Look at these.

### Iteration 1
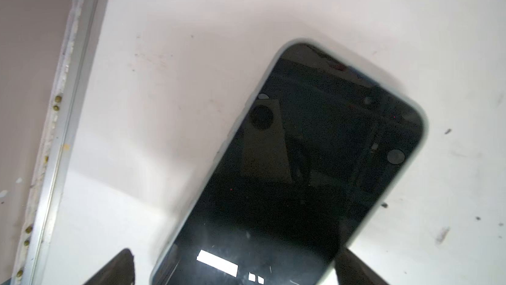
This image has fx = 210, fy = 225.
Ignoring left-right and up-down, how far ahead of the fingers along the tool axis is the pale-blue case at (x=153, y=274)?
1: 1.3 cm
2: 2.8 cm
1
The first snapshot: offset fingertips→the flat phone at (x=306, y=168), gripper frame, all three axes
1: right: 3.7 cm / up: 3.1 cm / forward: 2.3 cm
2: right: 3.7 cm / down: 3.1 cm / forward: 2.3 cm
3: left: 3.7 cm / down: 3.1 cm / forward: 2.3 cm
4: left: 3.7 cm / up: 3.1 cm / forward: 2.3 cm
1

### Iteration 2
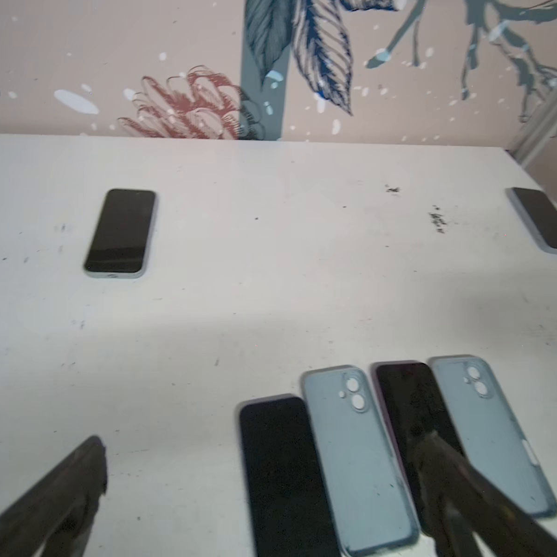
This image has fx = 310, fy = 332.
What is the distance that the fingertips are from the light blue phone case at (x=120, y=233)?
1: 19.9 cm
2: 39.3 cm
2
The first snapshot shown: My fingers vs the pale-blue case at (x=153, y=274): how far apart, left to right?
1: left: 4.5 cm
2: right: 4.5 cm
1
